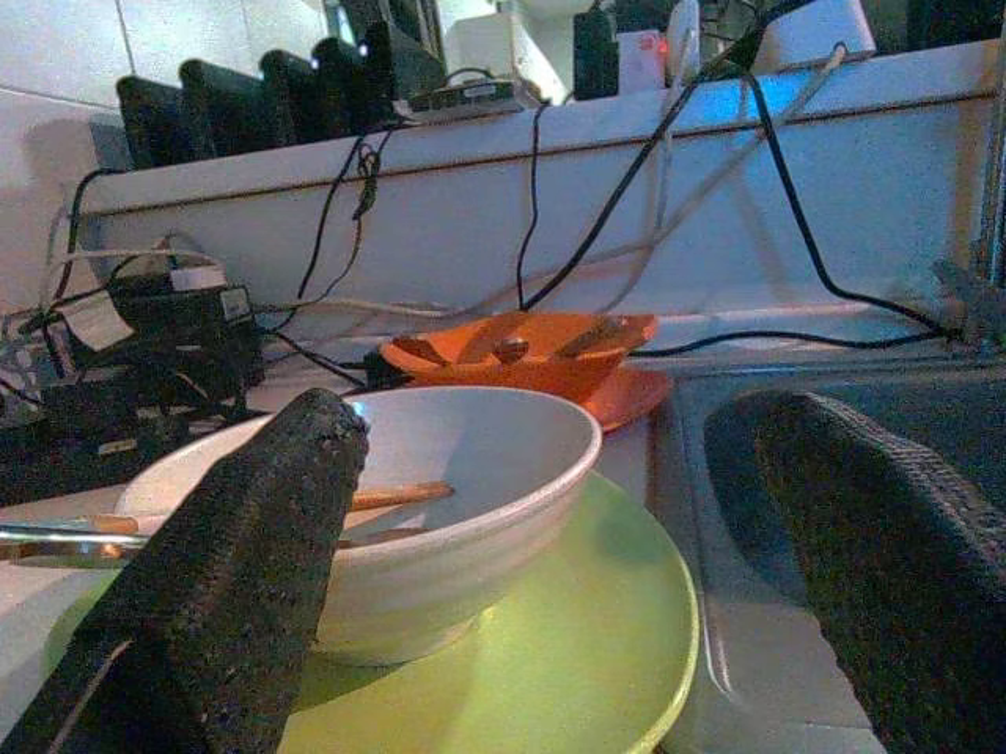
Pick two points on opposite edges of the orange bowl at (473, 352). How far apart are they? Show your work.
True span ≈ 17.0 cm
Edge pixels: (381, 349), (623, 359)
Apparent span = √((623 - 381)² + (359 - 349)²) = 242 px
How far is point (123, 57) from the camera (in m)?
0.761
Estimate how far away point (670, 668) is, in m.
0.187
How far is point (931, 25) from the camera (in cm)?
54.4
